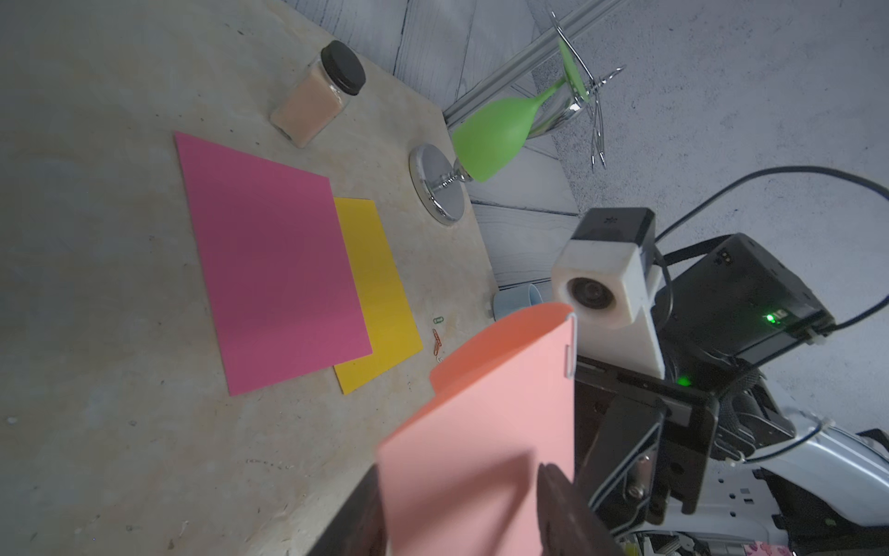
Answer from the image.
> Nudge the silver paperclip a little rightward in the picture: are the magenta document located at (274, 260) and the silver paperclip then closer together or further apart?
further apart
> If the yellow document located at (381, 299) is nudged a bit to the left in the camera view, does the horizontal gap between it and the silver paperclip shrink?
no
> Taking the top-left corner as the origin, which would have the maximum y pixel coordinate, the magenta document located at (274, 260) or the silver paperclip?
the silver paperclip
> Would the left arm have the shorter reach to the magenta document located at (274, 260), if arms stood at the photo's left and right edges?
yes
